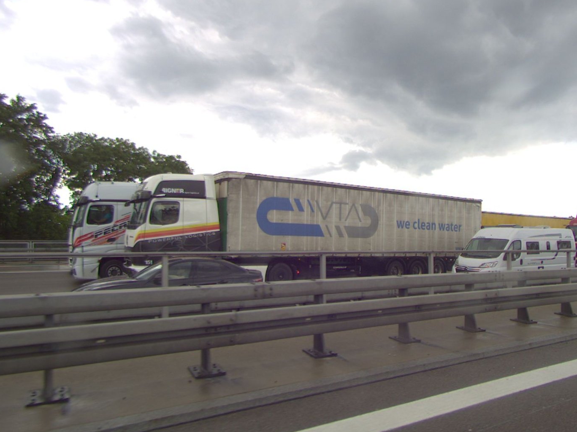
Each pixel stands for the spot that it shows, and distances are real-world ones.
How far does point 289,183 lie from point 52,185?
36.2 meters

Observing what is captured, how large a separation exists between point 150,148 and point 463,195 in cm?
3827

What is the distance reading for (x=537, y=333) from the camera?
5.62 meters

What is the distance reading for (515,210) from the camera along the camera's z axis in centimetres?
3414

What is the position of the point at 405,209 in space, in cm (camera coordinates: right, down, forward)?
(526, -27, 1836)

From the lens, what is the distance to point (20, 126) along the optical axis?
137ft

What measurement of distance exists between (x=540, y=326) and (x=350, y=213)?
36.6ft

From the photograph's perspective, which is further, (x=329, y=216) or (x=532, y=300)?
(x=329, y=216)

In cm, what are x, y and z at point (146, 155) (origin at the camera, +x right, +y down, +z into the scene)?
(-1638, -667, 4954)

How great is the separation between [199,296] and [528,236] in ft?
51.7

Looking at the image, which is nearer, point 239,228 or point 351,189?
point 239,228

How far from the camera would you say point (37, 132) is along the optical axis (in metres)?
45.6

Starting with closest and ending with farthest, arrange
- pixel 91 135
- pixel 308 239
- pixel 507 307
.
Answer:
1. pixel 507 307
2. pixel 308 239
3. pixel 91 135

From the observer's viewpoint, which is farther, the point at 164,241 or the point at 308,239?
the point at 308,239

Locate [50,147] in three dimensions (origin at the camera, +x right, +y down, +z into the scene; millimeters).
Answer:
(-24027, -6619, 43879)

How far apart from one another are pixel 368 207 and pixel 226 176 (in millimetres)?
6240

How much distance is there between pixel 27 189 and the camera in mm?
37798

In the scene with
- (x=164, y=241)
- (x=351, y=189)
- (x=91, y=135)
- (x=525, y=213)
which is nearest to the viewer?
(x=164, y=241)

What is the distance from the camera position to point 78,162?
45.7 metres

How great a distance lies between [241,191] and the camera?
1462 centimetres

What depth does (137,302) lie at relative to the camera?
12.5 ft

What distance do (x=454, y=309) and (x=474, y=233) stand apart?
509 inches

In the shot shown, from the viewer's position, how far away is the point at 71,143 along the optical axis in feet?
163
